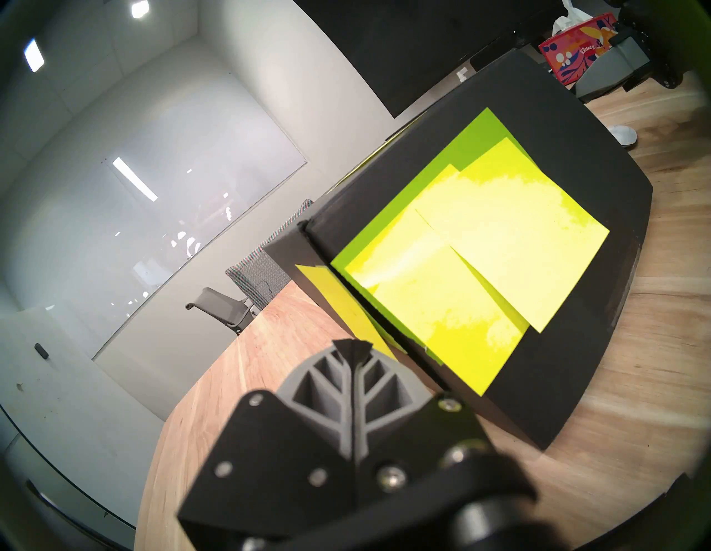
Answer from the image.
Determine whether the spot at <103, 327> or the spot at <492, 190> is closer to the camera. the spot at <492, 190>
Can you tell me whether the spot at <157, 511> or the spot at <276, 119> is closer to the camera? the spot at <157, 511>
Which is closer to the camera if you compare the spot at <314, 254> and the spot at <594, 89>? the spot at <314, 254>
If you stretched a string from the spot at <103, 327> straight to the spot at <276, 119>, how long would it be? 250.4cm
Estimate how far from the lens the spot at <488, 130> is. 13.6cm
